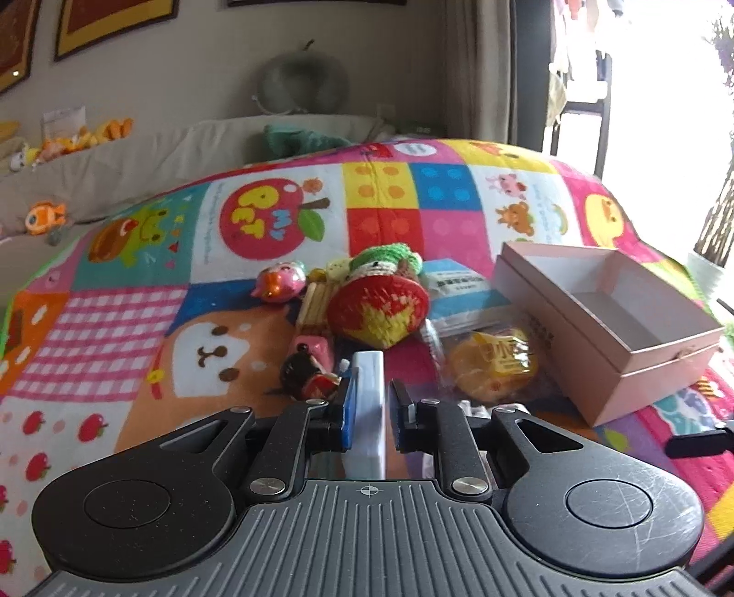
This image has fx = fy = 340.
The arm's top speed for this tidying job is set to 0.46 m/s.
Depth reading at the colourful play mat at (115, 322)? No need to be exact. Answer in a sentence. The z-distance from the camera to the colourful play mat at (115, 322) is 12 inches.
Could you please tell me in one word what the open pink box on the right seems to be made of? Cardboard
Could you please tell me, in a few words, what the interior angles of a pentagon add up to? 540 degrees
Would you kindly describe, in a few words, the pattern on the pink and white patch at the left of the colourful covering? Gingham check
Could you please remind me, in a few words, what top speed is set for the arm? 0.46 m/s
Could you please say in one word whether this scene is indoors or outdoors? Indoors
